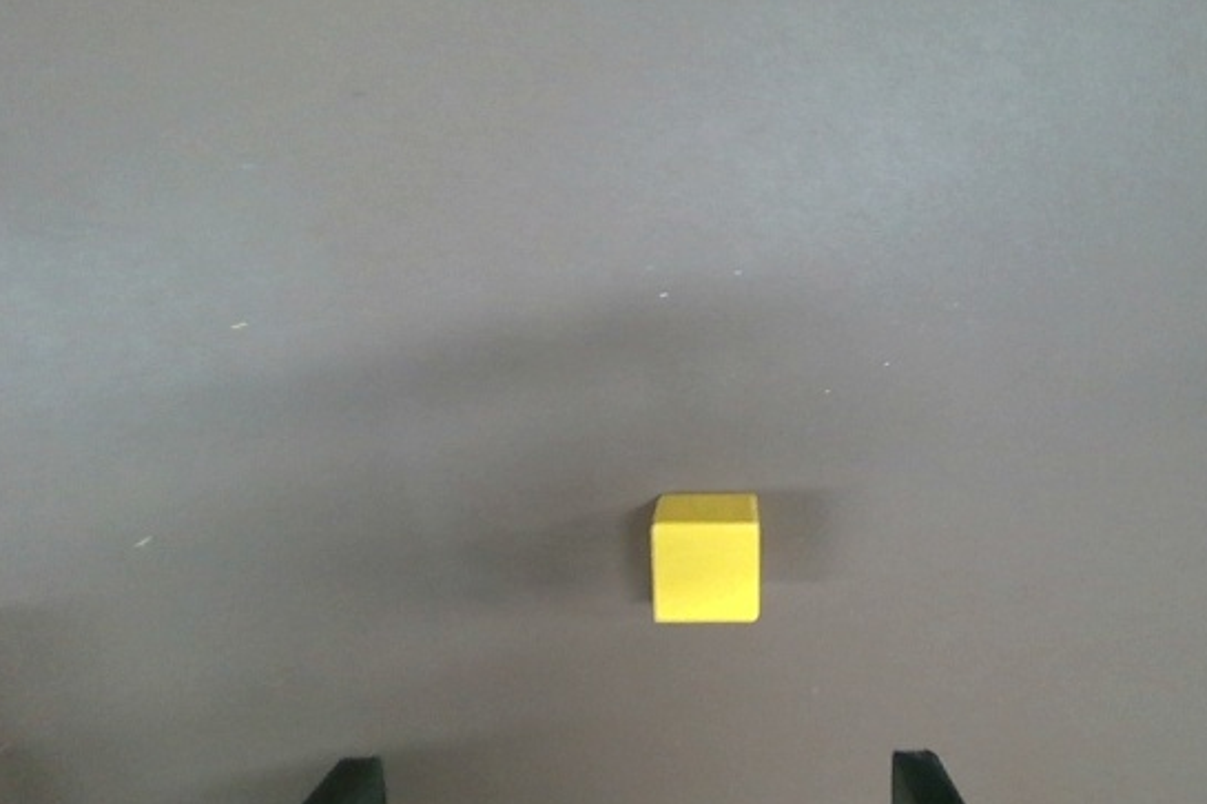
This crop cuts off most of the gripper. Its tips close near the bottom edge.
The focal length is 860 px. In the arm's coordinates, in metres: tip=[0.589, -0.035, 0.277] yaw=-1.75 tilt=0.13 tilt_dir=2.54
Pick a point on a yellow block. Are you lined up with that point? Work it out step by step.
Yellow block: pixel (707, 559)
Going straight down, the gripper lands at: (698, 447)
Error right in the image ~ 0.005 m
Error up in the image ~ -0.045 m
Image right, in the arm's axes = (cos(yaw), sin(yaw)) = (cos(-1.75), sin(-1.75)) = (-0.178, -0.984)
Image up, in the arm's axes = (-sin(yaw), cos(yaw)) = (0.984, -0.178)
Move = error right * image right + error up * image up = 0.005 * (-0.178, -0.984) + (-0.045) * (0.984, -0.178) = (-0.045, 0.003) m
Goal = tip + move = (0.589, -0.035) + (-0.045, 0.003) = (0.544, -0.032) m
Distance to move = sqrt((-0.045)**2 + 0.003**2) = 0.045 m
Lined up (within 0.02 m)? 0.045 >= 0.02, so no
